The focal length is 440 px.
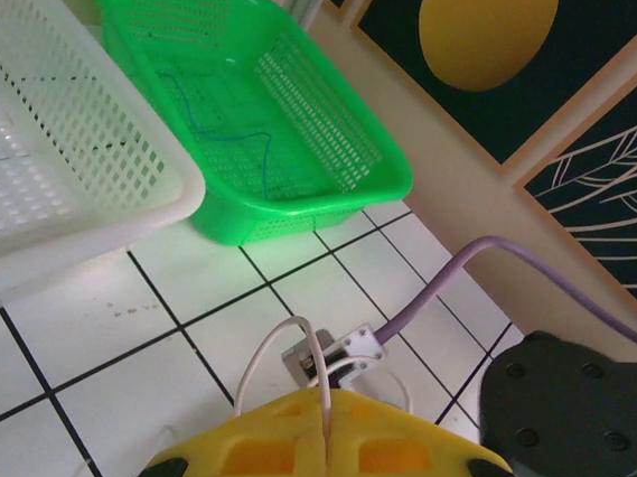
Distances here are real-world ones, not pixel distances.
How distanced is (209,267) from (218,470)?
349 mm

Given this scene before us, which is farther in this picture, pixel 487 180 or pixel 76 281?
pixel 487 180

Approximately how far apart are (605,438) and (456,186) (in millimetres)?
545

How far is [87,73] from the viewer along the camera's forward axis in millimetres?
344

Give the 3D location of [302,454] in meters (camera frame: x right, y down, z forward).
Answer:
(-0.002, 0.032, 0.065)

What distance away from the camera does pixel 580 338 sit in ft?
1.992

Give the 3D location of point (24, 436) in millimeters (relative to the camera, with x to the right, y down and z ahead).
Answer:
(-175, 118, 256)

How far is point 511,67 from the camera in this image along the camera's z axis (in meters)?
0.575

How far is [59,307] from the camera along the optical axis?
31.2 centimetres

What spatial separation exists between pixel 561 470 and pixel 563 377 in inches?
1.41

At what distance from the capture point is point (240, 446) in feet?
0.228

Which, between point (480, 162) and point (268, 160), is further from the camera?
point (480, 162)

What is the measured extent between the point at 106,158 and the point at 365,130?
11.52 inches

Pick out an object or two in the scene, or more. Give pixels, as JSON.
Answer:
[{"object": "whitish cable", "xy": [294, 321]}, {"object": "blue strand", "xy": [264, 161]}]

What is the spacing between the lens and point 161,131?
323mm

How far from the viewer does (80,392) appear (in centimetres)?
28.5

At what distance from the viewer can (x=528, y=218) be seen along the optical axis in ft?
1.998

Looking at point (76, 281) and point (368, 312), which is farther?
point (368, 312)
